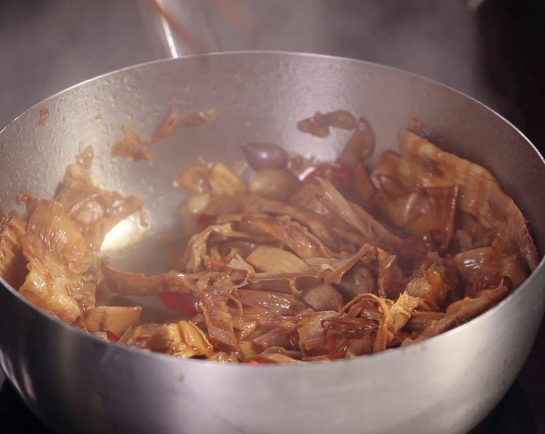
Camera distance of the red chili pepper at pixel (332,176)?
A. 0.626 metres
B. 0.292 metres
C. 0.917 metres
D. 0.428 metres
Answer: A
